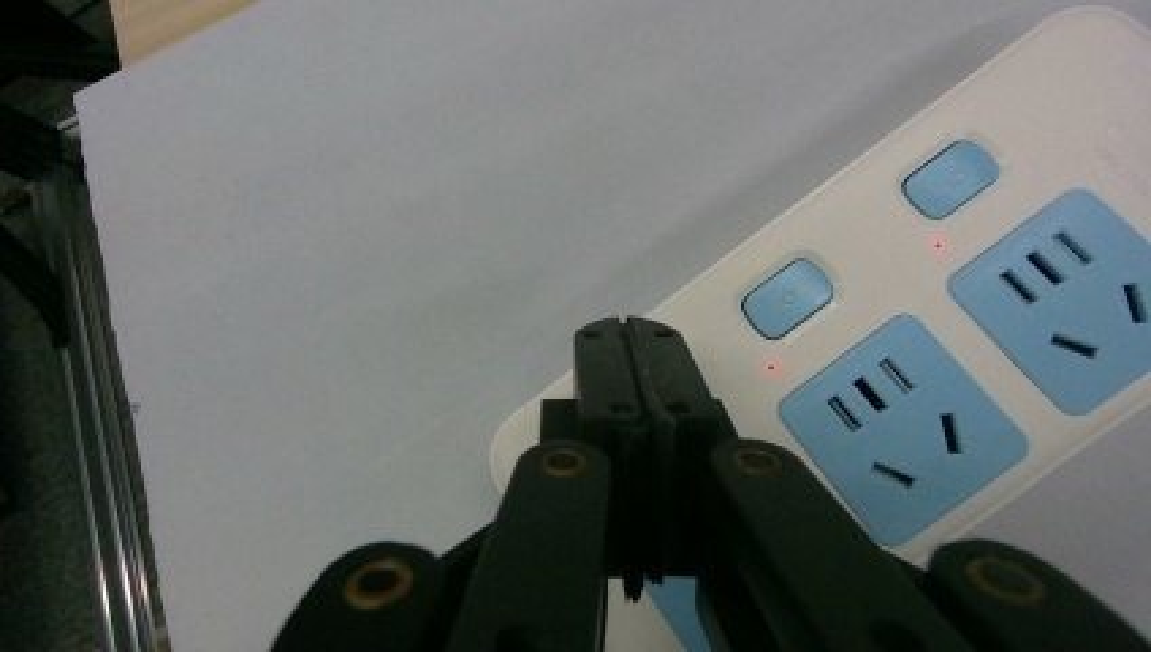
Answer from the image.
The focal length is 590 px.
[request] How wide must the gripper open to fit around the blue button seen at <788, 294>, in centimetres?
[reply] 1.1 cm, roughly.
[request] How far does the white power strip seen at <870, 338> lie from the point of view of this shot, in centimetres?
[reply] Depth: 11.9 cm.
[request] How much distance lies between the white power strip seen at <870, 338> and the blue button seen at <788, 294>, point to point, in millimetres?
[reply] Around 18 mm.
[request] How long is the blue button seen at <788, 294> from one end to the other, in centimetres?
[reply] It measures roughly 1.9 cm.
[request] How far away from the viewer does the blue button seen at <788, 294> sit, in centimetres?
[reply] I'd say 12.4 cm.
